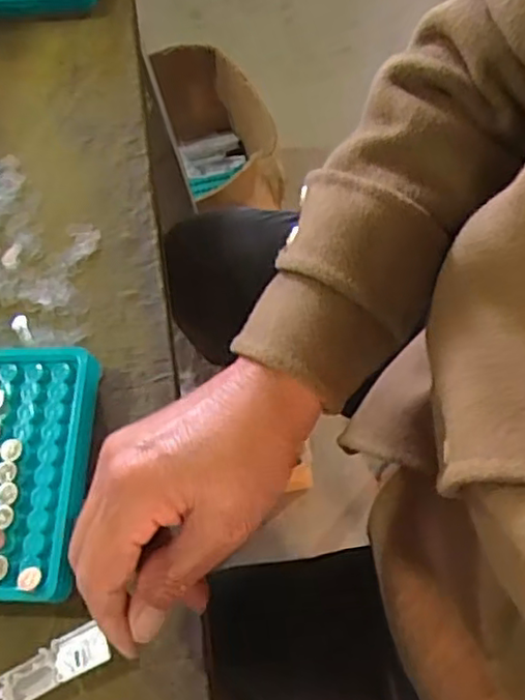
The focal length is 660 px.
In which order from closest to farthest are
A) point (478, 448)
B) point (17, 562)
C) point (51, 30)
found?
point (478, 448), point (17, 562), point (51, 30)

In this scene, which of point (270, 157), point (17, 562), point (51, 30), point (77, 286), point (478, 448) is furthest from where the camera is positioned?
point (270, 157)

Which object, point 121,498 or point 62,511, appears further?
point 62,511

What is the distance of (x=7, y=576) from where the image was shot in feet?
1.10

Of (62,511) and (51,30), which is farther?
(51,30)

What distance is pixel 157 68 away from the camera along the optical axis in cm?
103.7

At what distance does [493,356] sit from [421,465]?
0.463 ft

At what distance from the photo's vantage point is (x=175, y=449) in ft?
0.90

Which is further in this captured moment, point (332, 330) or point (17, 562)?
point (17, 562)

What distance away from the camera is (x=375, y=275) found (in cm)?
29.2

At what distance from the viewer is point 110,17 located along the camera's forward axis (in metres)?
0.50

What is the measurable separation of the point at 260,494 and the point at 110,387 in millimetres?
147

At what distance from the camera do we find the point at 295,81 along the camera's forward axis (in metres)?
1.47

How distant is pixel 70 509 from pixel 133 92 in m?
0.30

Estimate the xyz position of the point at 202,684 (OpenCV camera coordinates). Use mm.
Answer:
(-29, 160, 331)

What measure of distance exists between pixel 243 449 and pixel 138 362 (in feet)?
0.45

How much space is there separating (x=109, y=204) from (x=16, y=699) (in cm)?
28.4

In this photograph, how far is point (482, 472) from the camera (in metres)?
0.24

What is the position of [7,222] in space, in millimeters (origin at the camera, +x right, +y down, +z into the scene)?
(-171, -86, 442)

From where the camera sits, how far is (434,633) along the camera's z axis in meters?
0.44

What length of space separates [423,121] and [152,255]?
194 mm

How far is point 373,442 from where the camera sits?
0.43 metres

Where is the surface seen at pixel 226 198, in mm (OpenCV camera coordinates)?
(-52, -218, 942)
